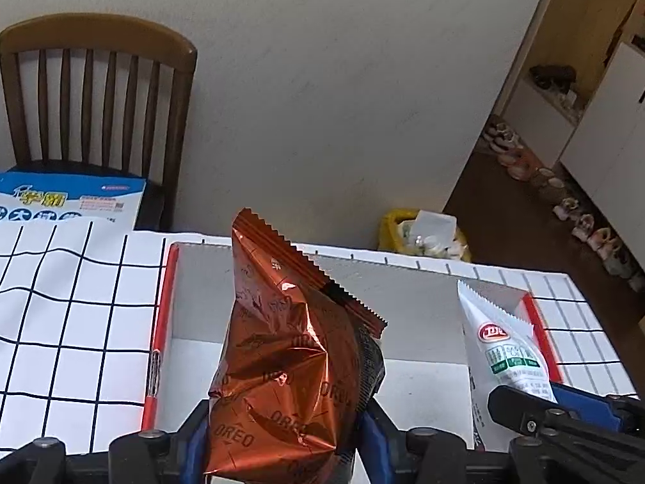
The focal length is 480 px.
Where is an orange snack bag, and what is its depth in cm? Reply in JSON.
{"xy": [293, 382], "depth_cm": 12.4}
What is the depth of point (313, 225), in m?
1.33
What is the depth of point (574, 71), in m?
2.26
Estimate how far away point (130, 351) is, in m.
0.36
